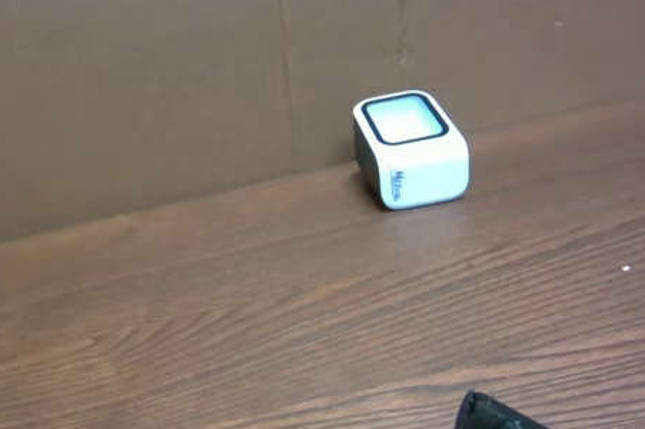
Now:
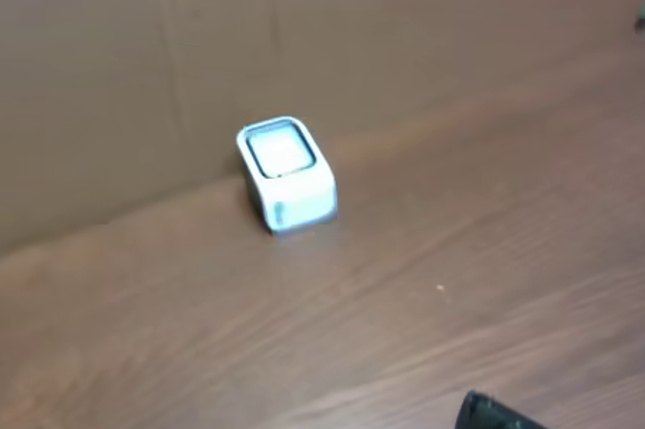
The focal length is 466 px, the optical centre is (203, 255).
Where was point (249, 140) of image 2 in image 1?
[367, 110]
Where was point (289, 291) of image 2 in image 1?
[406, 261]
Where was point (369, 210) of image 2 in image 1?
[513, 194]
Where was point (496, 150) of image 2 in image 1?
out of view
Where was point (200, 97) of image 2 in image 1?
[316, 71]
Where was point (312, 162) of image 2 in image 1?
[442, 131]
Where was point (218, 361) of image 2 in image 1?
[309, 321]
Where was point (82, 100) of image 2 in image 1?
[192, 62]
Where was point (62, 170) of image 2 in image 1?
[163, 137]
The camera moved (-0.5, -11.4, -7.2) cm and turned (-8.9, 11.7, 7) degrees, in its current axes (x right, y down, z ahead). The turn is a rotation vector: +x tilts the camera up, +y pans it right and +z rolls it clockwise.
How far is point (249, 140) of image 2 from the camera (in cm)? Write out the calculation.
Match in image 1: (367, 110)
Lens distortion: small
Without the rotation = (367, 110) rotated by (8.9, -11.7, -7) degrees = (250, 21)
Parallax in y = 21 - 140 = -119 px
Pixels from centre = 21 - 255 = -234 px
Depth = (focal length · move down - pixels from centre · move ahead) / parallax = (466 · (-11.4) - (-234) · (-7.2)) / (-119) = (-5312.4 - 1684.8) / (-119) = -6997.2 / (-119) = 58.8 cm
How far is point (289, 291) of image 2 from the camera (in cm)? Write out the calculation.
Match in image 1: (406, 261)
Lens distortion: small
Without the rotation = (406, 261) rotated by (8.9, -11.7, -7) degrees = (298, 172)
Parallax in y = 172 - 291 = -119 px
Pixels from centre = 172 - 255 = -83 px
Depth = (focal length · move down - pixels from centre · move ahead) / parallax = (466 · (-11.4) - (-83) · (-7.2)) / (-119) = (-5312.4 - 597.6) / (-119) = -5910 / (-119) = 49.7 cm
